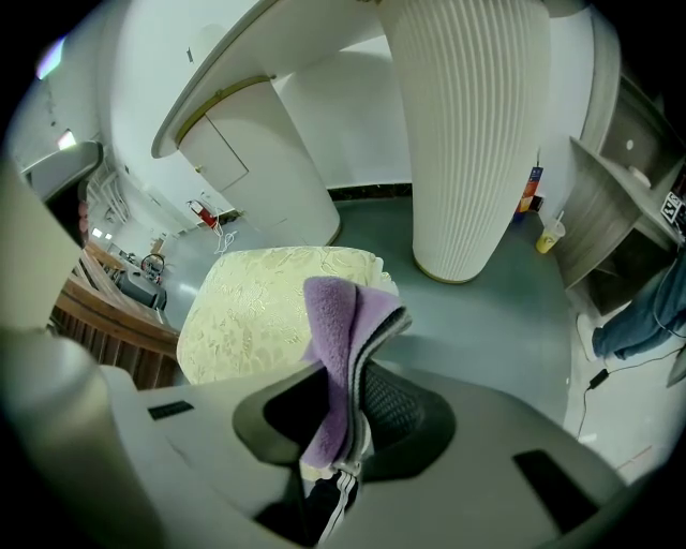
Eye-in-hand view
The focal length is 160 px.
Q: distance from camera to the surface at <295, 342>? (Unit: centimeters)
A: 13.9 centimeters, roughly.
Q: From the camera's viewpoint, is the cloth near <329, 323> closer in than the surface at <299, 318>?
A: Yes
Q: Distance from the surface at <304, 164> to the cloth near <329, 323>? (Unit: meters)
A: Estimated: 0.638 meters.
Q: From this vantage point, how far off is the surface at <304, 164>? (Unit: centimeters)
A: 52.5 centimeters.
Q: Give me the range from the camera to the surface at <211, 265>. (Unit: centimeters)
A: Its depth is about 123.4 centimeters.
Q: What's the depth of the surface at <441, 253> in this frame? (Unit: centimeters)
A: Around 42.4 centimeters.
